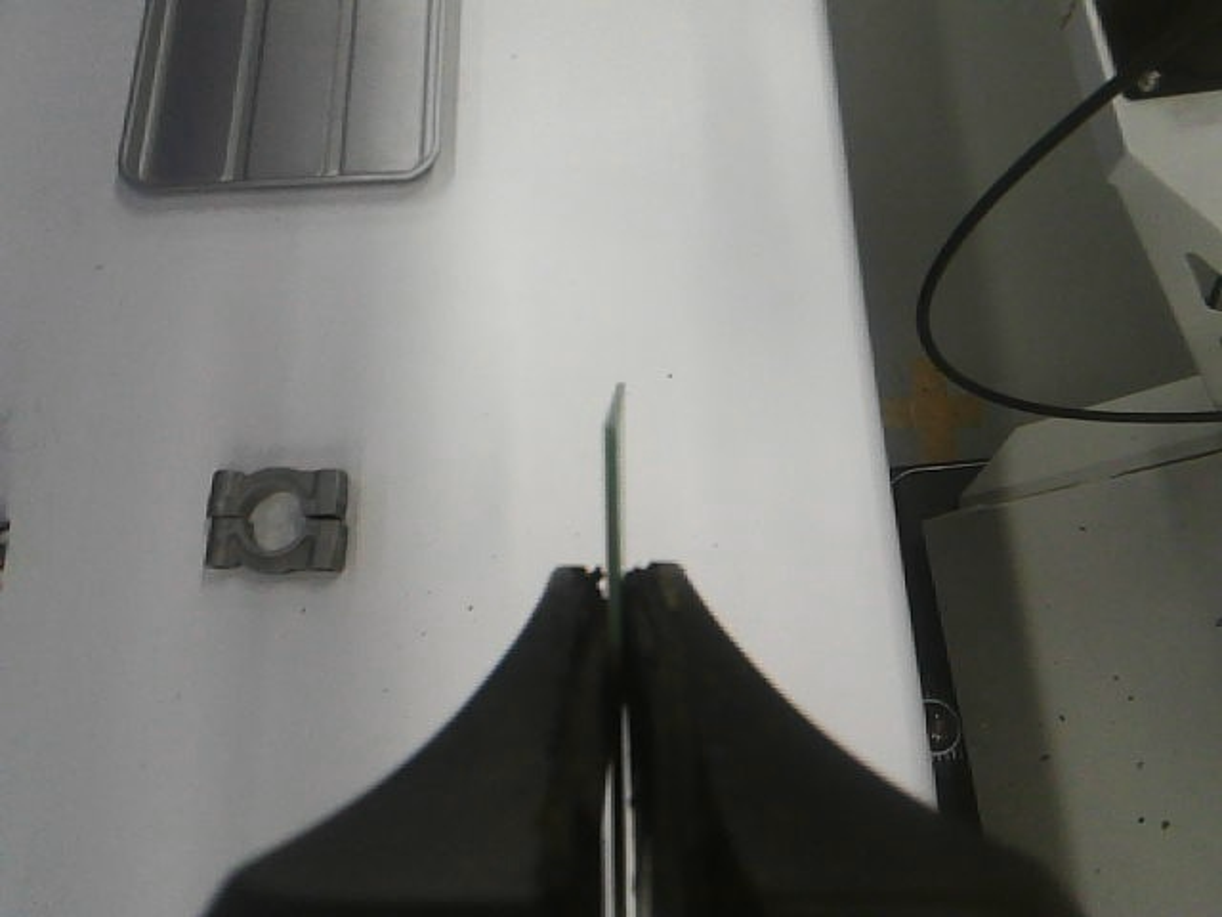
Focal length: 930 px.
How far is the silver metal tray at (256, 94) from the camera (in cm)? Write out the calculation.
Actual span ≈ 14.1 cm
Edges: (130, 95), (438, 95)
Span in pixels = 438 - 130 = 308 px
Depth = focal length × actual span / span in pixels = 930 × 14.1 / 308 = 42.6 cm
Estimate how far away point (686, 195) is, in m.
0.411
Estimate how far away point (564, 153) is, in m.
0.422
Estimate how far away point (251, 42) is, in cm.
44.8
